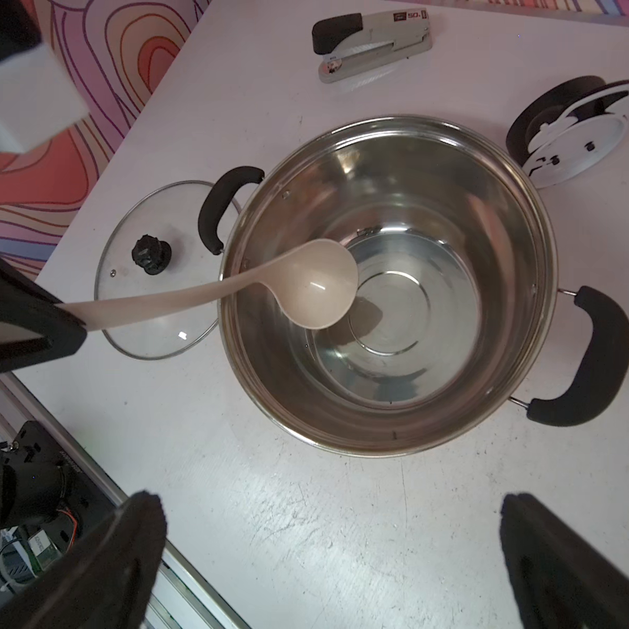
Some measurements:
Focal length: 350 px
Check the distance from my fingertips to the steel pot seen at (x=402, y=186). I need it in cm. 31.0 cm
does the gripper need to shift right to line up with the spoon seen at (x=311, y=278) No
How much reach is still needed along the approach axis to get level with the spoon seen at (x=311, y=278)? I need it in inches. 9.9 in
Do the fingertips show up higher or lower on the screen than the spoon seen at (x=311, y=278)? Lower
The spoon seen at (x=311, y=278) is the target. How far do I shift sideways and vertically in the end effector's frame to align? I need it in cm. 2.8 cm to the left / 3.4 cm down
